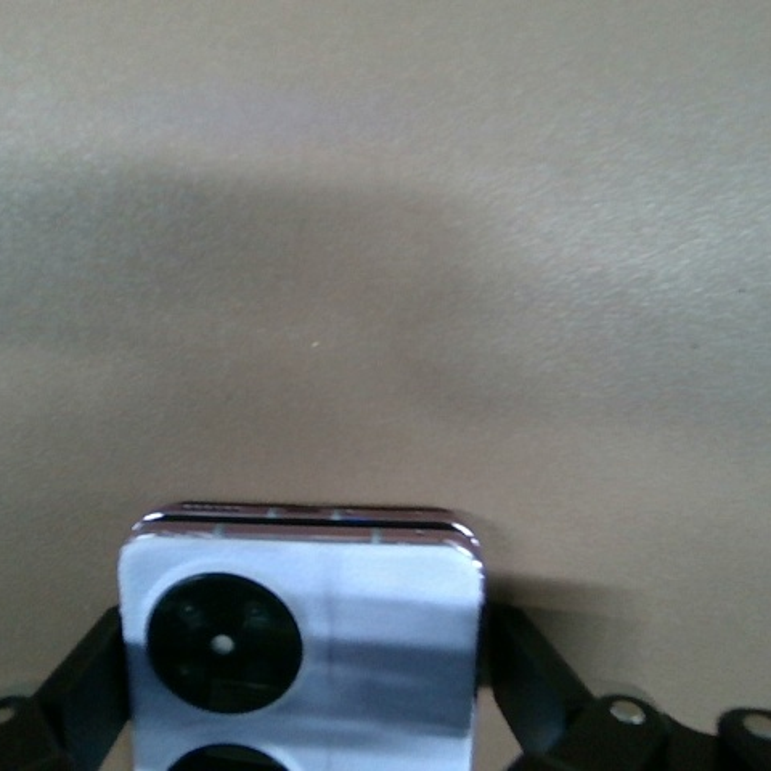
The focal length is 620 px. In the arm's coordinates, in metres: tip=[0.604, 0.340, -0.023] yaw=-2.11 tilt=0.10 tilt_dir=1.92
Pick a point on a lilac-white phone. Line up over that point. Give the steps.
Lilac-white phone: pixel (328, 643)
Going straight down, the gripper lands at: (322, 614)
Error right in the picture ≈ 0.006 m
Error up in the picture ≈ 0.015 m (as if seen from straight overhead; perspective puts the point's pixel below the landing spot)
Picture right, in the arm's axes = (cos(yaw), sin(yaw)) = (cos(-2.11), sin(-2.11)) = (-0.513, -0.858)
Picture up, in the arm's axes = (-sin(yaw), cos(yaw)) = (0.858, -0.513)
Move = error right * picture right + error up * picture up = 0.006 * (-0.513, -0.858) + 0.015 * (0.858, -0.513) = (0.010, -0.013) m
Target = tip + move = (0.604, 0.340) + (0.010, -0.013) = (0.614, 0.327) m
Distance to move = sqrt(0.010^2 + (-0.013)^2) = 0.016 m
Already lined up (within 0.02 m)? 0.016 < 0.02, so yes
